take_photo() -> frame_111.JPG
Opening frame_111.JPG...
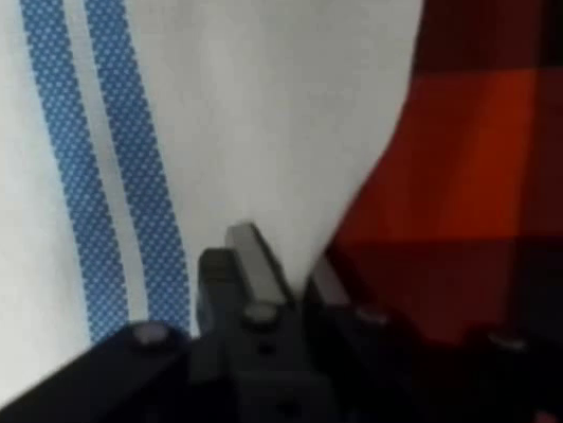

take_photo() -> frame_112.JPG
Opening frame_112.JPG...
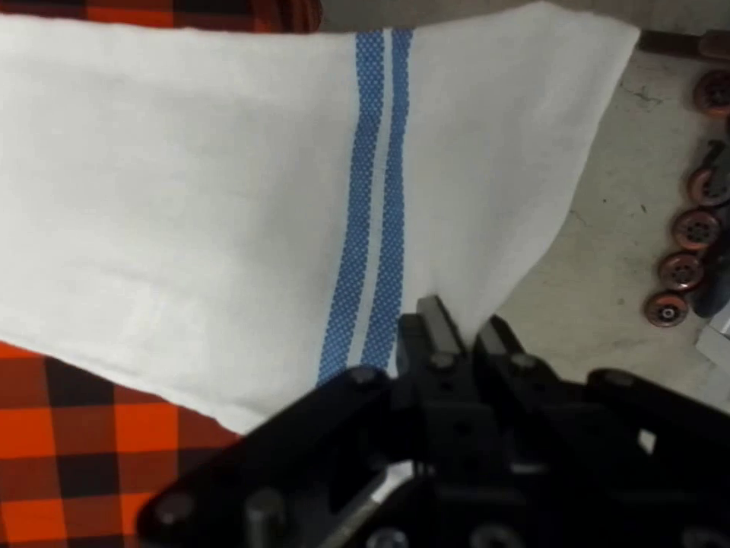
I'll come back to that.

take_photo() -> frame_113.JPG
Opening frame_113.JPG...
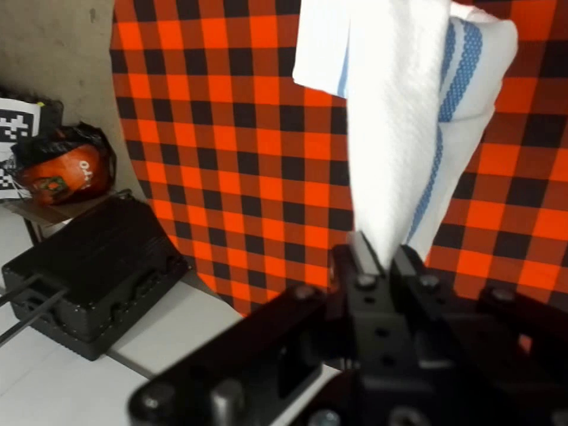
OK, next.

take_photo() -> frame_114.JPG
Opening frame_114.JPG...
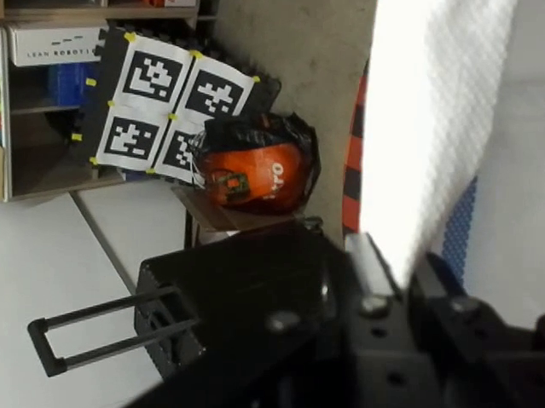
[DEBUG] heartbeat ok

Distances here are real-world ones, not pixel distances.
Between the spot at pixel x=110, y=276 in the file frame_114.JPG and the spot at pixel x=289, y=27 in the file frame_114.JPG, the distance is 0.959 m.
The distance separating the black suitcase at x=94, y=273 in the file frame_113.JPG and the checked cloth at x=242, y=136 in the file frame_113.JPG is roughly 1.009 m.
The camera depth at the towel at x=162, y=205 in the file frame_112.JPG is 0.184 m.
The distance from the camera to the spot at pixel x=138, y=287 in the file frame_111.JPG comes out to 0.189 m.
